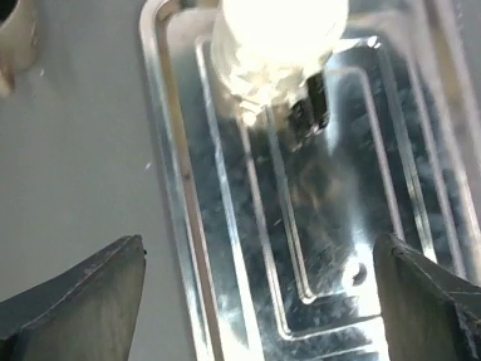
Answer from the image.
To line the gripper up with the mug at (273, 8), it needs to move 9 millimeters to the right.
Relative to the end effector, the dark handle at (308, 108) falls on the right.
The depth of the mug at (273, 8) is 307 millimeters.
Measured along the approach axis, the fingertips are short of the dark handle at (308, 108) by 186 millimeters.
